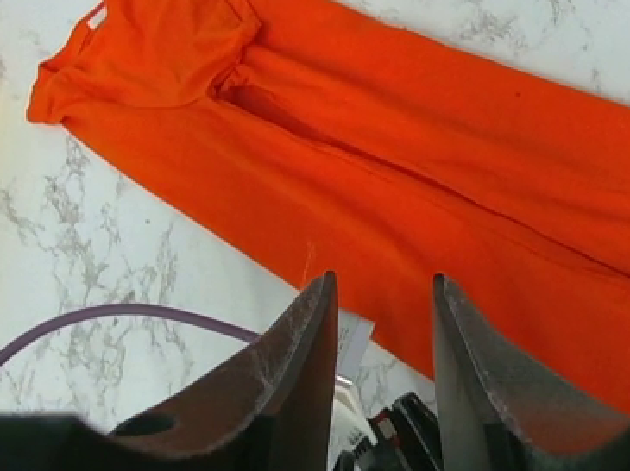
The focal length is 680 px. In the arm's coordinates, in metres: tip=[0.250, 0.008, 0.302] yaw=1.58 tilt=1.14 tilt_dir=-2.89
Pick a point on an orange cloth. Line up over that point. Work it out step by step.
Orange cloth: pixel (327, 137)
Spot straight below the gripper: (609, 322)
Offset right in the image ≈ -0.195 m
Offset up in the image ≈ 0.142 m
Image right, in the arm's axes = (cos(yaw), sin(yaw)) = (cos(1.58), sin(1.58)) = (-0.009, 1.000)
Image up, in the arm's axes = (-sin(yaw), cos(yaw)) = (-1.000, -0.009)
Move = offset right · image right + offset up · image up = -0.195 · (-0.009, 1.000) + 0.142 · (-1.000, -0.009) = (-0.140, -0.196) m
Target = tip + move = (0.250, 0.008) + (-0.140, -0.196) = (0.110, -0.188) m
Distance to move = √((-0.140)² + (-0.196)²) = 0.241 m
Lined up before the move (within 0.02 m)? 0.241 ≥ 0.02, so no
